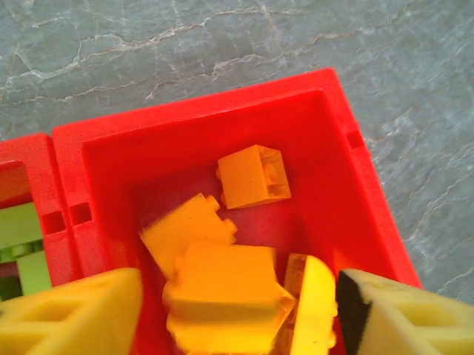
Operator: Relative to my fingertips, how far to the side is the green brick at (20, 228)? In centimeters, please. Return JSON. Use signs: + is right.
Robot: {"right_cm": -10.3}
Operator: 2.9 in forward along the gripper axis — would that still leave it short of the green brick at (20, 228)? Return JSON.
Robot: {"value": false}
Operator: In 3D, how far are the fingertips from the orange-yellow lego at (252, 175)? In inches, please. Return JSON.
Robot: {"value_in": 3.1}
